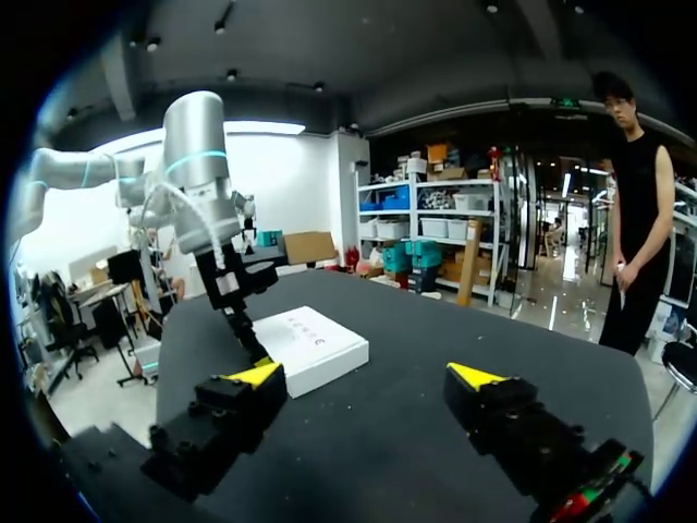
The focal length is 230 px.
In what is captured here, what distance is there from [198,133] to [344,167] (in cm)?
381.3

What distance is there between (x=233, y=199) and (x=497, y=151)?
8.517 feet

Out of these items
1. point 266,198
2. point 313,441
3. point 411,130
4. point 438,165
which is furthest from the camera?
point 411,130

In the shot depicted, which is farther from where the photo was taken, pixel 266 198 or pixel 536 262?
pixel 536 262

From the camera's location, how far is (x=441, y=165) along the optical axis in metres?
2.446

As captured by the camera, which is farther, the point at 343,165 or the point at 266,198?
the point at 343,165

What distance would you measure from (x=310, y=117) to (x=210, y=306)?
378.4 centimetres

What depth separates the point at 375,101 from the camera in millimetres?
2860

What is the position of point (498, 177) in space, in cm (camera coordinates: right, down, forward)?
(142.1, -108.8, 194.8)

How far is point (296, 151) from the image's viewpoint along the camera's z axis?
321.5 centimetres

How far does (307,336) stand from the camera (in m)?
0.369

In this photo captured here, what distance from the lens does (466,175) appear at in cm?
223.6

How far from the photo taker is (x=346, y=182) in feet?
12.061

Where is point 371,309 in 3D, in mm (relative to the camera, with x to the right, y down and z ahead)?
(19, 78, 583)

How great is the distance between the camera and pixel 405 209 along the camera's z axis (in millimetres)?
3079

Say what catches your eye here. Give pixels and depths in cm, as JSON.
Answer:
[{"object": "box", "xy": [317, 343], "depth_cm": 34.3}]

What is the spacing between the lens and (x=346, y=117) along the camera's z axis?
332.7 cm

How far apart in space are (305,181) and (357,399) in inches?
147.63
